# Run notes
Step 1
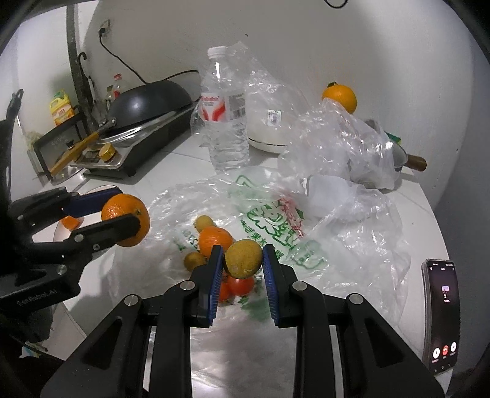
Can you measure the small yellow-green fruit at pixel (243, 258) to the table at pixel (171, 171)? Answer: 12.9 inches
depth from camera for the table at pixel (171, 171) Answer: 15.1 inches
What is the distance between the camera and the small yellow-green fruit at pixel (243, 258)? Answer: 4.3 inches
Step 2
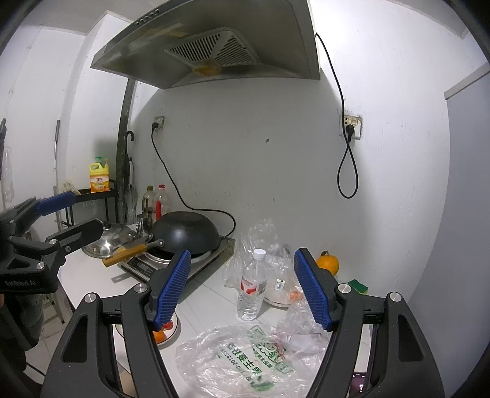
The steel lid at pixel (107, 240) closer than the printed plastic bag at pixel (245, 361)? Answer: no
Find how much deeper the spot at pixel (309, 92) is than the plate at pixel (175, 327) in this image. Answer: 10.7 inches
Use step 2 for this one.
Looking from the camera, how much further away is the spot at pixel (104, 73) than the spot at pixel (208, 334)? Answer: 17.6 inches
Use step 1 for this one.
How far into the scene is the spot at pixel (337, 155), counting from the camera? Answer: 7.8 inches
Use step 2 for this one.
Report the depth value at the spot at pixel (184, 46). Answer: 20.6 inches
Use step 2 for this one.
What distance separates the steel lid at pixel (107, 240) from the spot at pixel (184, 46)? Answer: 35.2 inches
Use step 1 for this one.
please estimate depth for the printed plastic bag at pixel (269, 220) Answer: 10.0 inches
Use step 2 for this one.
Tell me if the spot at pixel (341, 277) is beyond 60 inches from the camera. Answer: no
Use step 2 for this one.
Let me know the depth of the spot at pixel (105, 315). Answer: 2.4 inches
